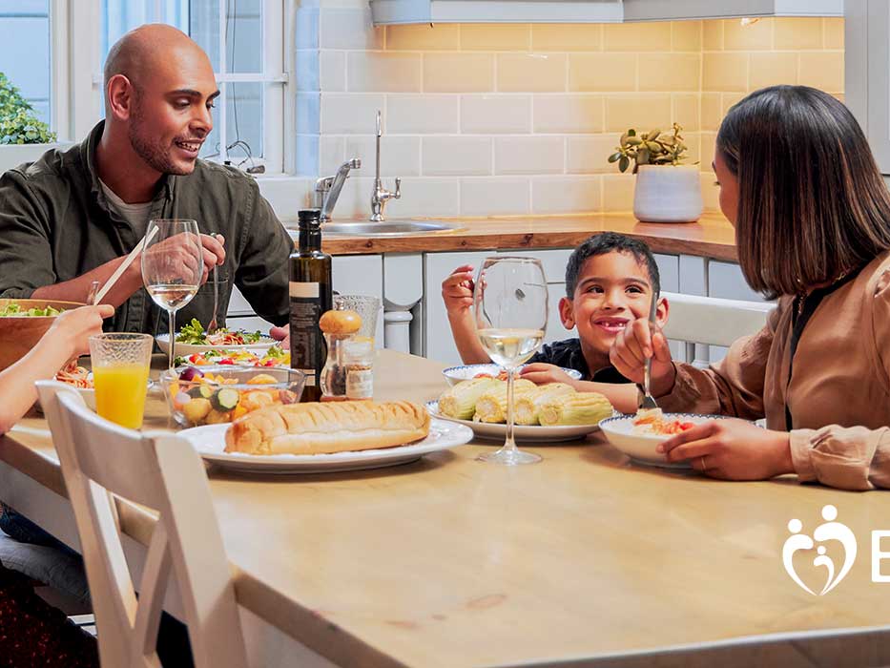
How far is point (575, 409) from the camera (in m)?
1.863
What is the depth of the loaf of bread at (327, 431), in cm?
168.9
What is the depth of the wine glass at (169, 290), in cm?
212.9
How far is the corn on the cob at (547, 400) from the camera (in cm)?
188.4
